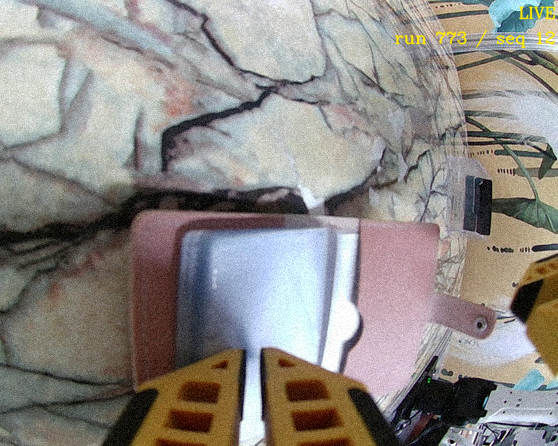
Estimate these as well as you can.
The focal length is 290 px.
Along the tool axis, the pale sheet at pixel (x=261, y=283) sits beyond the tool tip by 1.0cm.
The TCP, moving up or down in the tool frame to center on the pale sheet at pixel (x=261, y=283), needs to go 2.2cm up.
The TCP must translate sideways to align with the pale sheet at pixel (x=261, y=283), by 0.8cm right.
